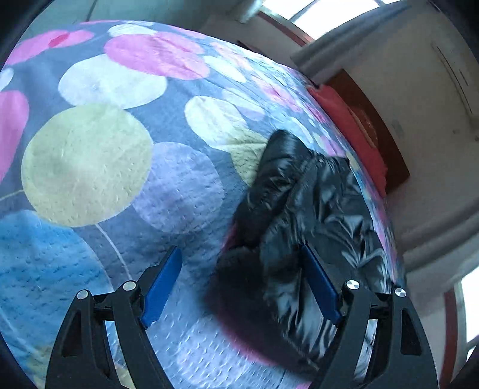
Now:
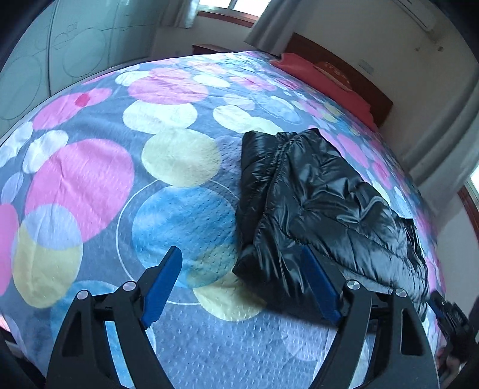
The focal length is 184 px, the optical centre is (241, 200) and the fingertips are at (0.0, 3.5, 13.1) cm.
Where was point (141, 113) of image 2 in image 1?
[89, 70]
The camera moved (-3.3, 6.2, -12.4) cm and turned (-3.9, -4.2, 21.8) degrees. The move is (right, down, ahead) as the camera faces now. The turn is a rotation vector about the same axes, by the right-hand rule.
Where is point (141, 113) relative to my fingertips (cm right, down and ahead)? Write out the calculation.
Same point in image 1: (89, 70)
Lens distortion: too large to triangulate
Depth by eye ≈ 23.0 cm
Right of the camera ≈ -15.6 cm
Down from the camera ≈ -13.6 cm
Offset = (right, down, depth) − fingertips = (-15.6, -13.6, 23.0) − (0.0, 3.5, 13.1) = (-15.6, -17.1, 9.9) cm
If I closed now, would that point be between the fingertips? no
